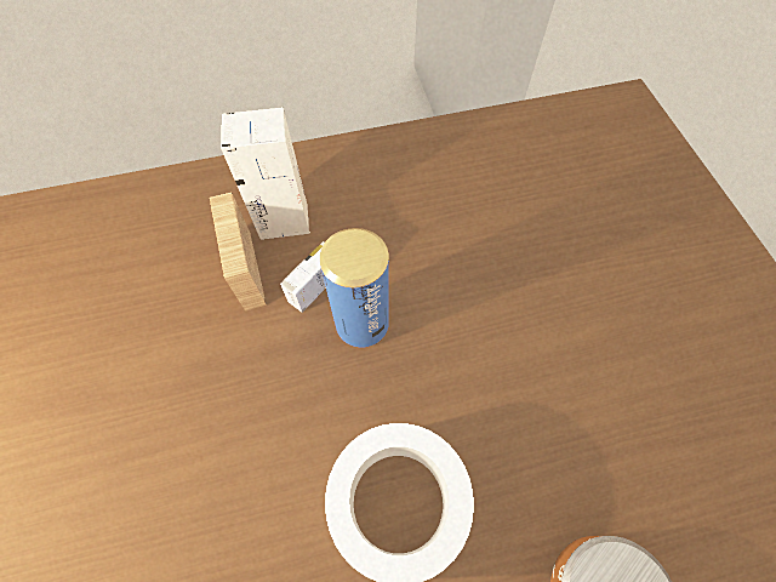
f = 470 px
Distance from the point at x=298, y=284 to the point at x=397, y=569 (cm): 25.2
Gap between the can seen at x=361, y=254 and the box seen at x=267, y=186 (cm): 9.9
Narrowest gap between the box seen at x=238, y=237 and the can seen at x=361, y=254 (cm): 7.5
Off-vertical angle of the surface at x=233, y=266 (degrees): 90
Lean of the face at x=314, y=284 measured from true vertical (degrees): 1
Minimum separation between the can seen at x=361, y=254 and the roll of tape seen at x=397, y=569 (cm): 8.5
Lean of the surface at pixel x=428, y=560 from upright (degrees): 90
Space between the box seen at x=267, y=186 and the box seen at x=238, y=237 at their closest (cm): 1.0
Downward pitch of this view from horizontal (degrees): 63
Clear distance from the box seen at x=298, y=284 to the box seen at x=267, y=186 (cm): 4.3
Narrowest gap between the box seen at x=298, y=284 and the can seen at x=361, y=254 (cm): 3.0
